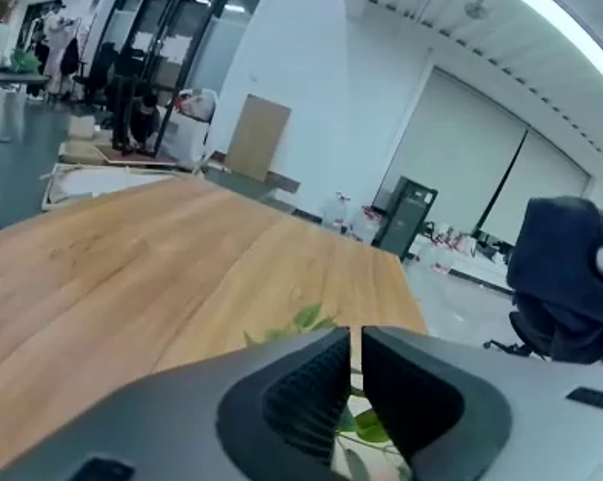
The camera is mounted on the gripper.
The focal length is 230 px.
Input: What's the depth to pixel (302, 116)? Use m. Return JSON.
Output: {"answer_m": 2.79}
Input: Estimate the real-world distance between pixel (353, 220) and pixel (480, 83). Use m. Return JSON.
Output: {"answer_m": 2.65}
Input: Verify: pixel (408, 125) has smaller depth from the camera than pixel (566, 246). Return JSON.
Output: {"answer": false}
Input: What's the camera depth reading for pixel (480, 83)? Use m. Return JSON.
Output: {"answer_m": 2.09}
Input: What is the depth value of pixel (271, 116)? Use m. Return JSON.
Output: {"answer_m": 2.82}
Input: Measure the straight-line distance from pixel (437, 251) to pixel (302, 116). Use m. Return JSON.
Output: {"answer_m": 2.49}
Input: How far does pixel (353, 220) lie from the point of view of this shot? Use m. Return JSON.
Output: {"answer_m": 2.94}
